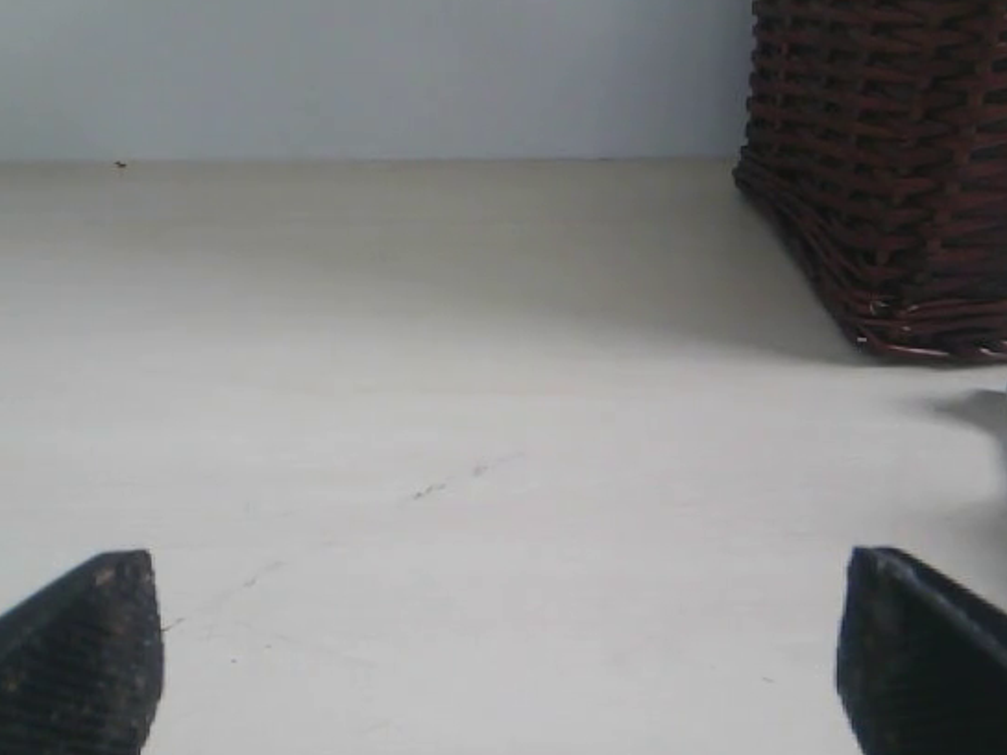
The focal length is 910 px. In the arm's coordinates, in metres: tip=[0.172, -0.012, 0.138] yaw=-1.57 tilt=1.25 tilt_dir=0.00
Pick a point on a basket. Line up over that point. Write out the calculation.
Basket: pixel (913, 157)
Where the gripper would land: below the picture
Offset right in the picture ≈ 0.182 m
Offset up in the picture ≈ 0.302 m
Picture right, in the arm's axes = (cos(yaw), sin(yaw)) = (cos(-1.57), sin(-1.57)) = (0.001, -1.000)
Picture up, in the arm's axes = (-sin(yaw), cos(yaw)) = (1.000, 0.001)
Move = offset right * picture right + offset up * picture up = 0.182 * (0.001, -1.000) + 0.302 * (1.000, 0.001) = (0.302, -0.182) m
Goal = tip + move = (0.172, -0.012) + (0.302, -0.182) = (0.474, -0.194) m
Distance to move = sqrt(0.302^2 + (-0.182)^2) = 0.353 m
Lined up before the move (within 0.02 m)? 0.353 >= 0.02, so no
